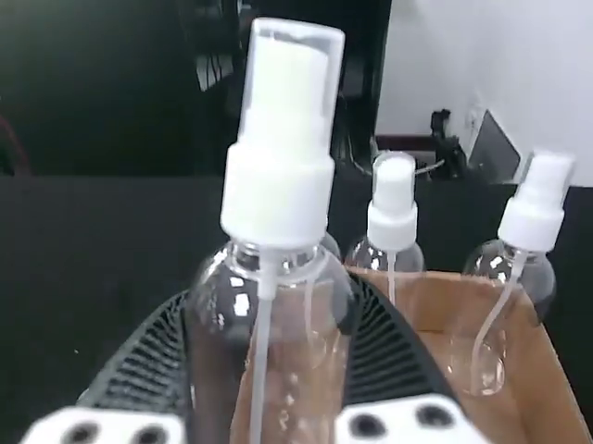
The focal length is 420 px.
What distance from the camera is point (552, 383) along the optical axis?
20.0 cm

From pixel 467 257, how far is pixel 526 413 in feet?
0.381

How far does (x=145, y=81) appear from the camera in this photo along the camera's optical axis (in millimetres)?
583

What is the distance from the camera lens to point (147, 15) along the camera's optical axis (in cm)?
51.9

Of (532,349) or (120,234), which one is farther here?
(120,234)

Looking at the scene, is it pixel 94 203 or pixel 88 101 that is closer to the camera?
pixel 94 203

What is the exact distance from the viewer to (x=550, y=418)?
0.198 meters

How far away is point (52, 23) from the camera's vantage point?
20.70 inches

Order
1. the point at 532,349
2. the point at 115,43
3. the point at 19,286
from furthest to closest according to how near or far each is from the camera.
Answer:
the point at 115,43, the point at 19,286, the point at 532,349

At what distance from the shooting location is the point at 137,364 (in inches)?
3.60

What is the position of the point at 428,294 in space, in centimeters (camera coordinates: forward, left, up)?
(23.9, -7.8, -4.4)

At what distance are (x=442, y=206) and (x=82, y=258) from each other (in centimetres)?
28.4

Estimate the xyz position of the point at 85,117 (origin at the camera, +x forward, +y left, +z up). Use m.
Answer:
(0.623, 0.302, 0.148)

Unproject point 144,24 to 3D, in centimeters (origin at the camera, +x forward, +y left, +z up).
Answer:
(52.7, 18.3, 24.1)

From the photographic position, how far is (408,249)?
0.611 ft

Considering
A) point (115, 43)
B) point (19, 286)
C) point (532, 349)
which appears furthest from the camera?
point (115, 43)

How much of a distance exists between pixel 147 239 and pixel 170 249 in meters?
0.023

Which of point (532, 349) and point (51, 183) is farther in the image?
point (51, 183)

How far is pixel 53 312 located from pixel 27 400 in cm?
5.9

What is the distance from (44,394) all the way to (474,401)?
239 mm

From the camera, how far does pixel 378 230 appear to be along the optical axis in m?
0.180

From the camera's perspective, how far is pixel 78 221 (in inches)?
13.38

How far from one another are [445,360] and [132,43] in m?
0.521
